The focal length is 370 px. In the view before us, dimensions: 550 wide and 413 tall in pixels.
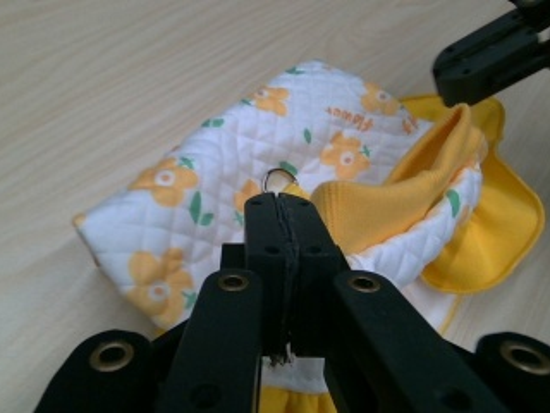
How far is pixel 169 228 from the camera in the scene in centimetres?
14.7

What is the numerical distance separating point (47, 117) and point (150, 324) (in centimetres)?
13.9

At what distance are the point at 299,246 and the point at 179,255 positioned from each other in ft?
0.269

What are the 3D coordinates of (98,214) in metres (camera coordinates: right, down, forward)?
(-0.067, 0.003, 0.136)

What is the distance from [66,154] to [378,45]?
0.890 ft

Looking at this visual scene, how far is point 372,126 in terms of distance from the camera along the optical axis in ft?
0.760

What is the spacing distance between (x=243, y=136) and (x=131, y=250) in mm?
87

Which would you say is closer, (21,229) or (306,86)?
(21,229)

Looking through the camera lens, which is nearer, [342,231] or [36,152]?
[342,231]

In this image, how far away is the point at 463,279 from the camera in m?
0.200

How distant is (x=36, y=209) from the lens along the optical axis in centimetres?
17.9

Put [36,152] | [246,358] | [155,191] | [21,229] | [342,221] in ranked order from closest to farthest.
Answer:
[246,358] < [342,221] < [155,191] < [21,229] < [36,152]

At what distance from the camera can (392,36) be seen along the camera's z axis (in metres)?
0.348

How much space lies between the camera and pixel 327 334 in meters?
0.079

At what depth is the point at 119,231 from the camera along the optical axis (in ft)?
0.447

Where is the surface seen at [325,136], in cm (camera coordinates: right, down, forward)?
(2.9, -4.1, 22.1)

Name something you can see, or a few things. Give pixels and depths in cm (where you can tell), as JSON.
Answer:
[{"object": "white quilted fabric", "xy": [224, 162], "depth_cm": 17.8}, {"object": "metal ring", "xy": [275, 179]}]

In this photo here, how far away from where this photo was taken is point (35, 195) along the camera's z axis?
182mm
